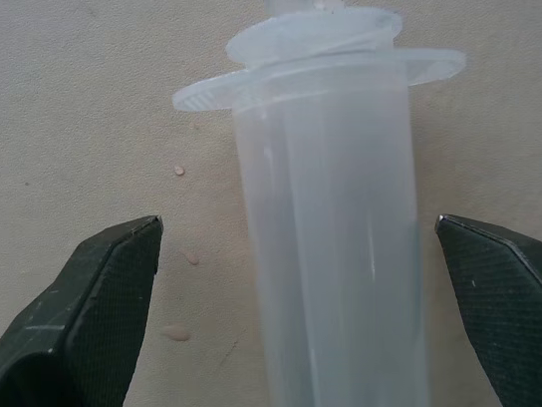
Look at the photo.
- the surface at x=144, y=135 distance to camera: 11.0 cm.
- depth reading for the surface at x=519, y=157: 10.5 cm.
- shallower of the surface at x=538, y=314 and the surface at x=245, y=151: The surface at x=538, y=314.
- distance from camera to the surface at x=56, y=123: 11.1 cm.
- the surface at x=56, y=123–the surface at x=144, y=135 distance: 2.7 cm.
